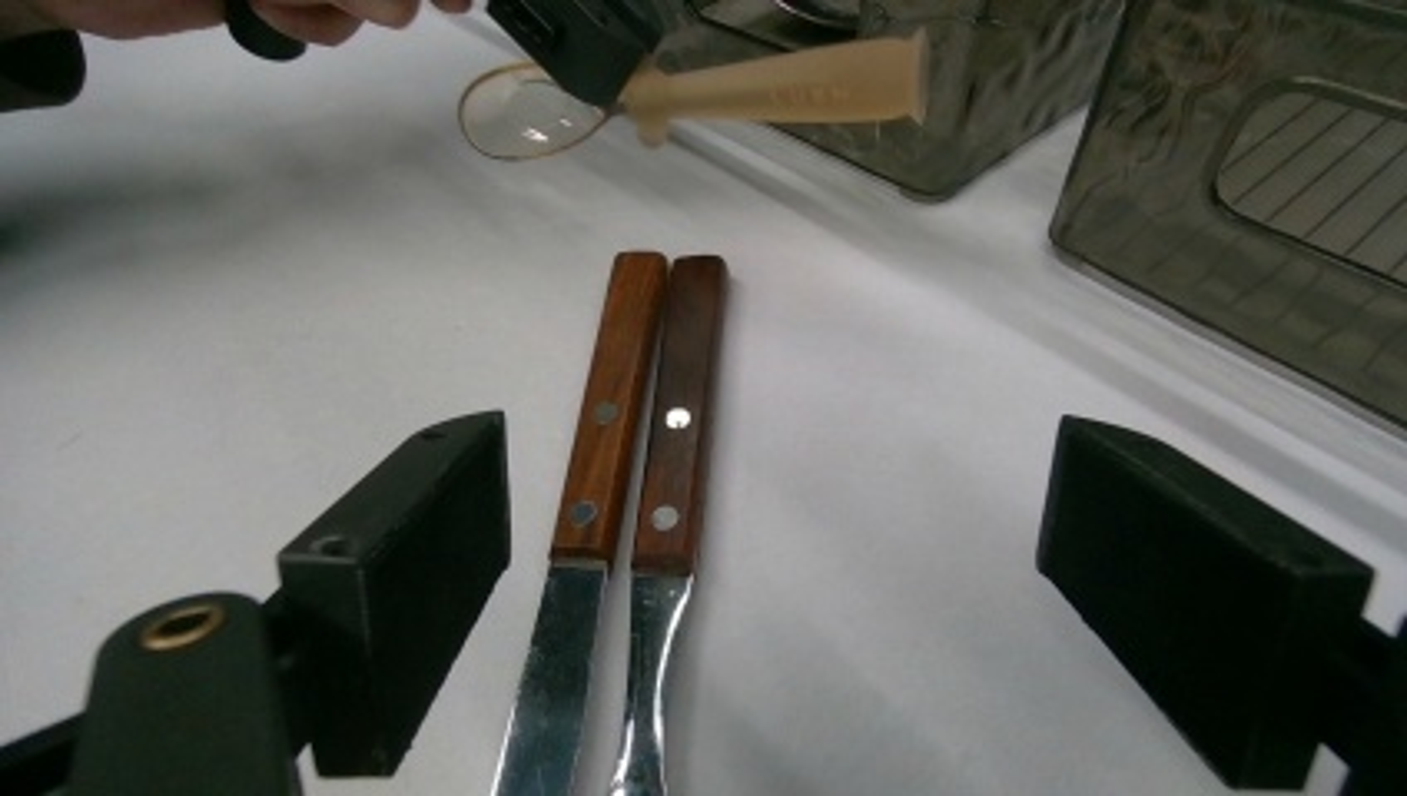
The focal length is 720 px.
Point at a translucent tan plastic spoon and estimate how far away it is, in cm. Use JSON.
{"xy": [857, 81], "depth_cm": 16.9}
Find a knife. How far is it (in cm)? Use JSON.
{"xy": [535, 761], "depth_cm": 12.7}
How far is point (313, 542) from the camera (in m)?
0.06
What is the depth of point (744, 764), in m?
0.13
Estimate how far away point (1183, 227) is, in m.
0.17
